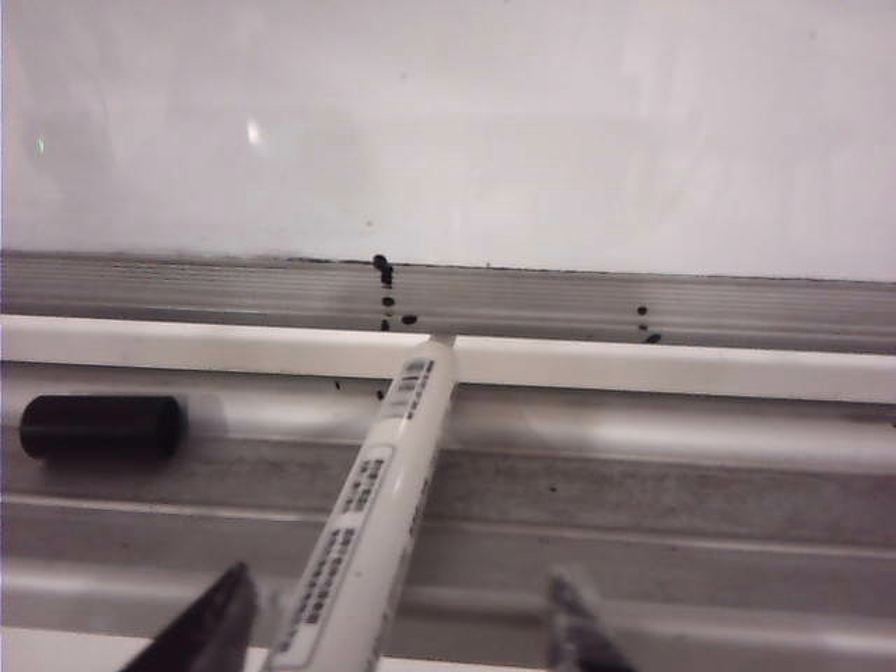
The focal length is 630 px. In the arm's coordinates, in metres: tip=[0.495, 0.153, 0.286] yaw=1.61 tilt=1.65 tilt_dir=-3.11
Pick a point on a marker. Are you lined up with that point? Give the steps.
Marker: at (374, 518)
Where the gripper would land if lowered vertically: (396, 581)
Error right in the image: about -0.004 m
Error up in the image: about 0.009 m
Image right, in the arm's axes = (cos(yaw), sin(yaw)) = (cos(1.61), sin(1.61)) = (-0.039, 0.999)
Image up, in the arm's axes = (-sin(yaw), cos(yaw)) = (-0.999, -0.039)
Move = error right * image right + error up * image up = -0.004 * (-0.039, 0.999) + 0.009 * (-0.999, -0.039) = (-0.009, -0.004) m
Goal = tip + move = (0.495, 0.153) + (-0.009, -0.004) = (0.486, 0.149) m
Distance to move = sqrt((-0.009)^2 + (-0.004)^2) = 0.010 m
Lined up (within 0.02 m)? 0.010 < 0.02, so yes
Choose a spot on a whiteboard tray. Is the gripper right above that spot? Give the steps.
Whiteboard tray: at (672, 476)
Where the gripper would land if lowered vertically: (396, 581)
Error right in the image: about 0.057 m
Error up in the image: about 0.048 m
Image right, in the arm's axes = (cos(yaw), sin(yaw)) = (cos(1.61), sin(1.61)) = (-0.039, 0.999)
Image up, in the arm's axes = (-sin(yaw), cos(yaw)) = (-0.999, -0.039)
Move = error right * image right + error up * image up = 0.057 * (-0.039, 0.999) + 0.048 * (-0.999, -0.039) = (-0.050, 0.055) m
Goal = tip + move = (0.495, 0.153) + (-0.050, 0.055) = (0.445, 0.208) m
Distance to move = sqrt((-0.050)^2 + 0.055^2) = 0.074 m
Lined up (within 0.02 m)? 0.074 >= 0.02, so no
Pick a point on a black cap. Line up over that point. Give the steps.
Black cap: at (102, 426)
Where the gripper would land if lowered vertically: (396, 581)
Error right in the image: about -0.073 m
Error up in the image: about 0.052 m
Image right, in the arm's axes = (cos(yaw), sin(yaw)) = (cos(1.61), sin(1.61)) = (-0.039, 0.999)
Image up, in the arm's axes = (-sin(yaw), cos(yaw)) = (-0.999, -0.039)
Move = error right * image right + error up * image up = -0.073 * (-0.039, 0.999) + 0.052 * (-0.999, -0.039) = (-0.049, -0.075) m
Goal = tip + move = (0.495, 0.153) + (-0.049, -0.075) = (0.446, 0.078) m
Distance to move = sqrt((-0.049)^2 + (-0.075)^2) = 0.090 m
Lined up to begin with (within 0.02 m)? 0.090 >= 0.02, so no
